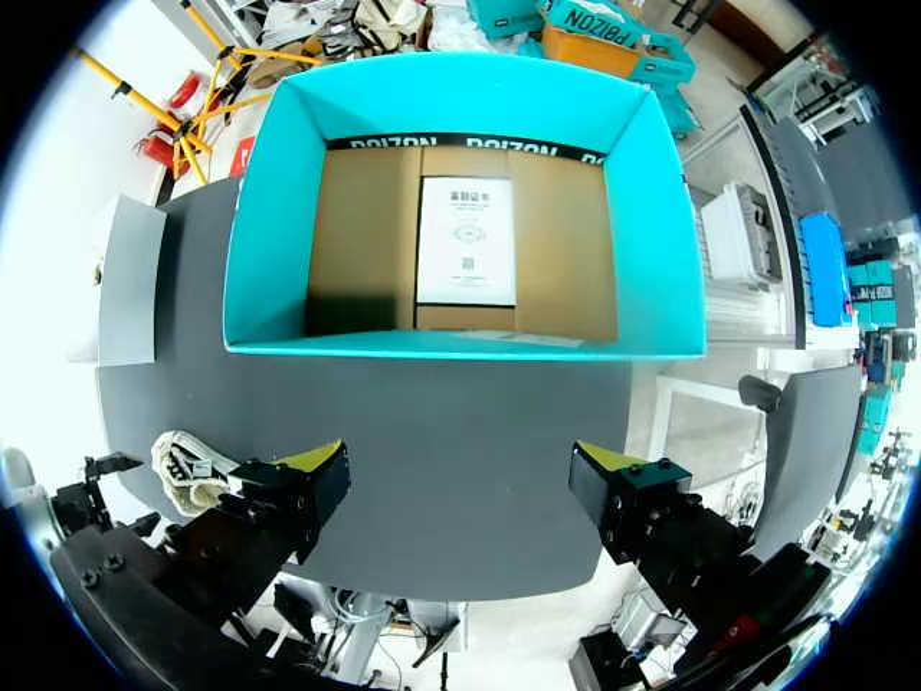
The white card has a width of 11.1 cm.
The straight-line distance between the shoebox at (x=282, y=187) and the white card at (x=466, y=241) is 22.2 cm.
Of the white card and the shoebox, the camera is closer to the shoebox.
